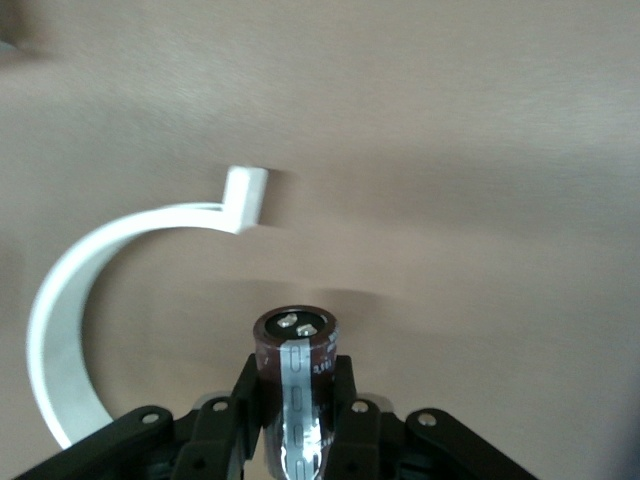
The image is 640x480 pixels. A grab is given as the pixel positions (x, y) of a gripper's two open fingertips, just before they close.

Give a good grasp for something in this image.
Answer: [[67, 235], [125, 278]]

